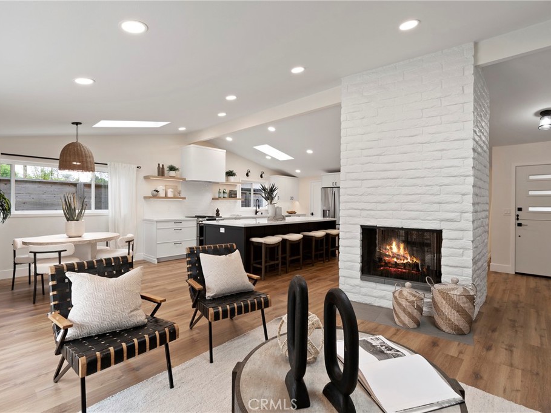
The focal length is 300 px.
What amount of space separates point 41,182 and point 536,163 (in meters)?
8.20

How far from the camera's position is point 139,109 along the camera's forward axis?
4.09m

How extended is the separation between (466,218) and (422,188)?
482 millimetres

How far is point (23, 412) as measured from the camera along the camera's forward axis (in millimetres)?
1771

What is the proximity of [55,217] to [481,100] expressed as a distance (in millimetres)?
6442

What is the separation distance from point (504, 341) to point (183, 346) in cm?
272

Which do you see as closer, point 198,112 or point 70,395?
point 70,395

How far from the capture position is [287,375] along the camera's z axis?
4.03ft

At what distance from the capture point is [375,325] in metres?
2.87

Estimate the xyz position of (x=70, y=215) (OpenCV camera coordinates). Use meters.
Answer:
(-2.77, 0.12, 4.18)

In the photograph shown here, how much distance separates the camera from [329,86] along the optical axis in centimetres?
384

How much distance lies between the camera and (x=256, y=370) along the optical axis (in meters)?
1.30

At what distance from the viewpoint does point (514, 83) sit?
10.5 feet

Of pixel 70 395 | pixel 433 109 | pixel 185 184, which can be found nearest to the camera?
pixel 70 395

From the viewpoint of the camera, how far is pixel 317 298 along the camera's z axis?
147 inches

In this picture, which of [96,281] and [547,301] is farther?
[547,301]

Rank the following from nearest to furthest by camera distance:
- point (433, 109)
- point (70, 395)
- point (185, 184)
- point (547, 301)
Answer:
point (70, 395) < point (433, 109) < point (547, 301) < point (185, 184)

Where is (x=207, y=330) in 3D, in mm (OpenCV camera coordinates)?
(-632, 1148, 2828)

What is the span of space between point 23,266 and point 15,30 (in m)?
4.43

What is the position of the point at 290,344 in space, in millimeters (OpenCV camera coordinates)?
(58, 537, 1177)

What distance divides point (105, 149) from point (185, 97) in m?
2.99

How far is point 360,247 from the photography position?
3.48 metres

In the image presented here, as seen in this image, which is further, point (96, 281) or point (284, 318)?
point (96, 281)
